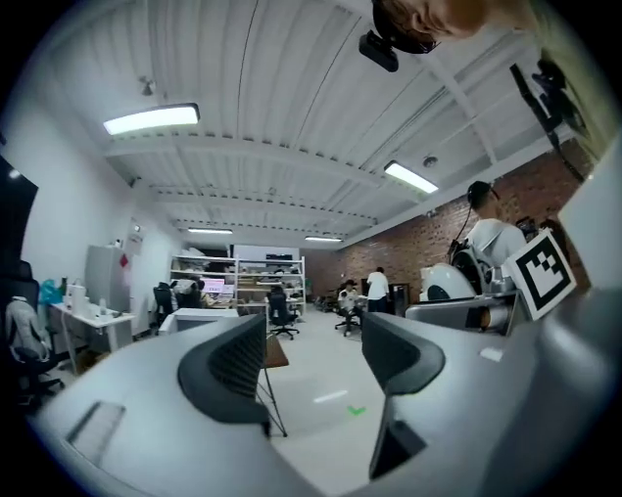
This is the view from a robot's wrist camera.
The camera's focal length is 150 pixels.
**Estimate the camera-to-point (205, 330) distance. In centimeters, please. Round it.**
Depth: 6 cm.

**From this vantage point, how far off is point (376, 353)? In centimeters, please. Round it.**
Point (376, 353) sits about 7 cm away.

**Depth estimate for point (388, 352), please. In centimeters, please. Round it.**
Its depth is about 6 cm.

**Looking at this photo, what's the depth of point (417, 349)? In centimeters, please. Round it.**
Approximately 4 cm.

